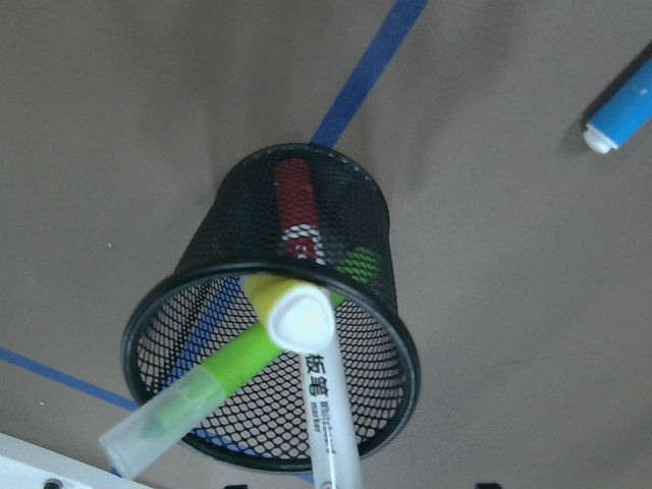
The estimated depth of the surface at (478, 295) from the camera is 9 in.
From the viewpoint of this photo, the surface at (422, 137) is 8 in away.
From the viewpoint of this photo, the surface at (361, 401) is 7 in away.
The depth of the surface at (293, 20) is 7 in.
Between the surface at (635, 424) and the surface at (280, 429), the object deeper in the scene is the surface at (635, 424).
The picture puts the surface at (604, 249) at a depth of 9 in.
From the surface at (280, 429) to the surface at (478, 295) it is 5 in.
